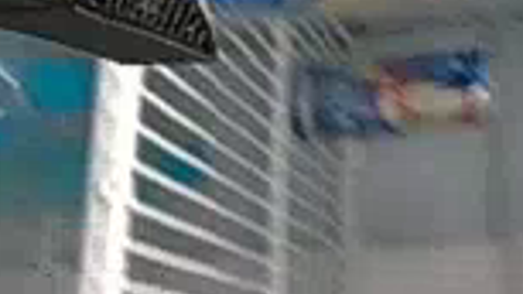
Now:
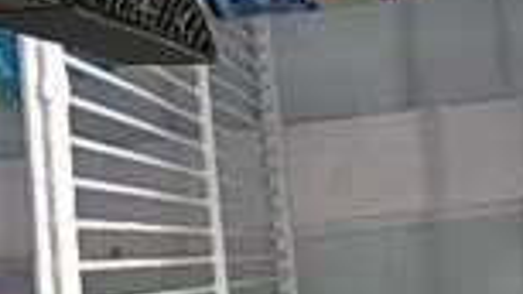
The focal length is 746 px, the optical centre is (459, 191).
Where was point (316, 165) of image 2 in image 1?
[391, 290]
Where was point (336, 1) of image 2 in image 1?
[419, 128]
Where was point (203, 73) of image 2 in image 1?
[278, 184]
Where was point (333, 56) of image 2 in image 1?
[417, 183]
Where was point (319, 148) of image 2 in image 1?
[396, 273]
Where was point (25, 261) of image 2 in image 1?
out of view
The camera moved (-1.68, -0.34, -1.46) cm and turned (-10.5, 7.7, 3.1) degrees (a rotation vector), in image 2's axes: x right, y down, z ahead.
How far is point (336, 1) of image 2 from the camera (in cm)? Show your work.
Same point in image 1: (419, 128)
Lens distortion: small
Corrected for the turn = (419, 128) rotated by (10.5, -7.7, -3.1) degrees = (306, -11)
Disparity in x = 306 - 336 = -30 px
Pixels from centre = 306 - 459 = -153 px
Depth = (focal length · move right - pixels from centre · move ahead) / disparity = (746 · (-1.68) - (-153) · (-1.46)) / (-30) = (-1253.28 - 223.38) / (-30) = -1476.66 / (-30) = 49.2 cm
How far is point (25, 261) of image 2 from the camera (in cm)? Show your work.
Same point in image 1: out of view, so can't triangulate
Depth ≈ 62.6 cm
